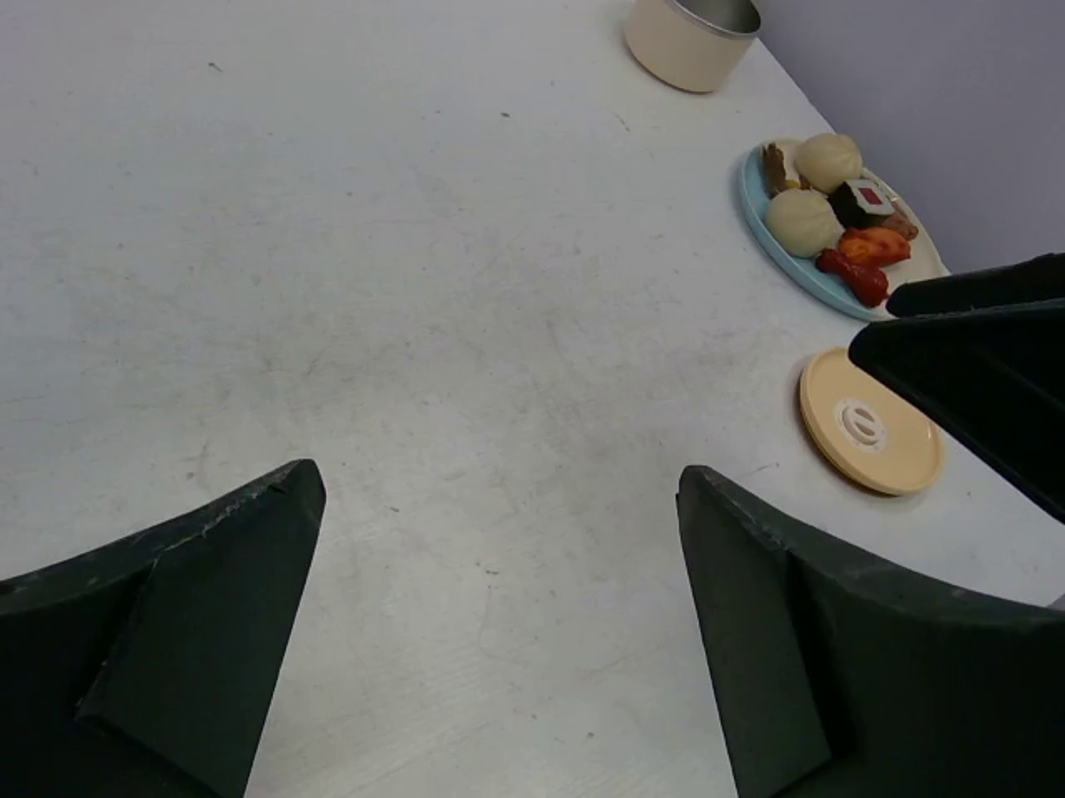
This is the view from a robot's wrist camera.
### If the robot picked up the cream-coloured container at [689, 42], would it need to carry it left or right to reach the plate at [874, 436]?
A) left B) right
B

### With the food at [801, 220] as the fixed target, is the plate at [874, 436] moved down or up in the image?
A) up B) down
A

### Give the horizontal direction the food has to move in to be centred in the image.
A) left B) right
A

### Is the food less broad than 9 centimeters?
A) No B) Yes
B

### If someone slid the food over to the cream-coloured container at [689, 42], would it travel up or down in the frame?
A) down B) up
B

